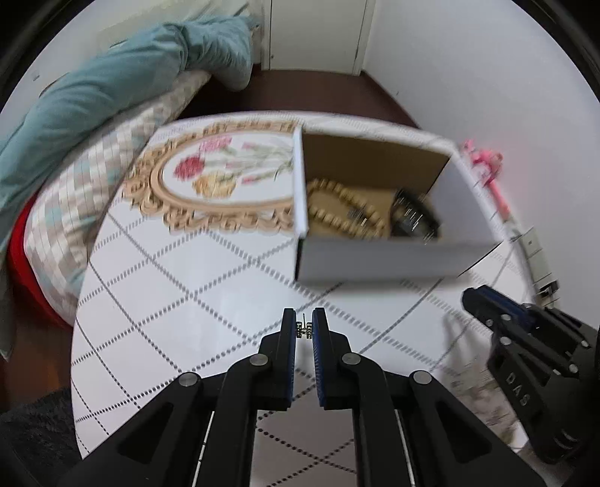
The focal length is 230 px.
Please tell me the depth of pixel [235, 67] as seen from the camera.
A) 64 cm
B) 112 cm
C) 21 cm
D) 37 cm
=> A
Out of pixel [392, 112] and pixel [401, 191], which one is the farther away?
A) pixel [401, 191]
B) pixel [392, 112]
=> B
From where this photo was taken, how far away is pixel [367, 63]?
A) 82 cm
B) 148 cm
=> B
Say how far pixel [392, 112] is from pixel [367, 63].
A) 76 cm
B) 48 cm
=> A
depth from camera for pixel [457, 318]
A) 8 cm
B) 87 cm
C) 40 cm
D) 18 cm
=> D
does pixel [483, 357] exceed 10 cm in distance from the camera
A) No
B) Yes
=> B
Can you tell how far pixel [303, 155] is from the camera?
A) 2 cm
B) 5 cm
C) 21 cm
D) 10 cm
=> C
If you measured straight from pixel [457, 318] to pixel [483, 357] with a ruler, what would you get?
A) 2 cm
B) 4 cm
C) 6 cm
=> C
